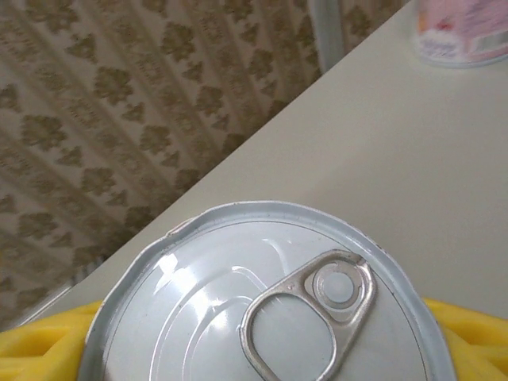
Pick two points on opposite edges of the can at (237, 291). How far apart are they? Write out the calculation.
Physical span ≈ 6.8 cm
Edge pixels: (111, 291), (414, 291)
Span in pixels = 414 - 111 = 303 px
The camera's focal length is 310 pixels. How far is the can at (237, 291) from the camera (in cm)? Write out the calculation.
Depth = focal length * physical span / span in pixels = 310 * 6.8 / 303 = 7.0 cm
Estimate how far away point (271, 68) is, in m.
0.704
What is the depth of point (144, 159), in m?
0.646
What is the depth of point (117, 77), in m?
0.531
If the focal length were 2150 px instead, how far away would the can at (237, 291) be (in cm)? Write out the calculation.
Depth = focal length * physical span / span in pixels = 2150 * 6.8 / 303 = 48.3 cm
